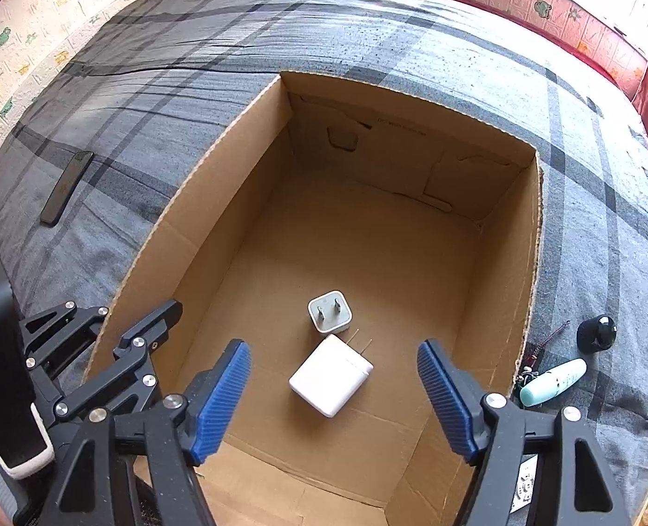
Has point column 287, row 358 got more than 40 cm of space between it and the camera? nope
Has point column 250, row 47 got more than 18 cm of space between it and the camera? yep
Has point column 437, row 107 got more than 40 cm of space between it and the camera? nope
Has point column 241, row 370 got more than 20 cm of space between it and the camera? nope
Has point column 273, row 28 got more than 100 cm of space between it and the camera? nope
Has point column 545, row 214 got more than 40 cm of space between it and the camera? nope
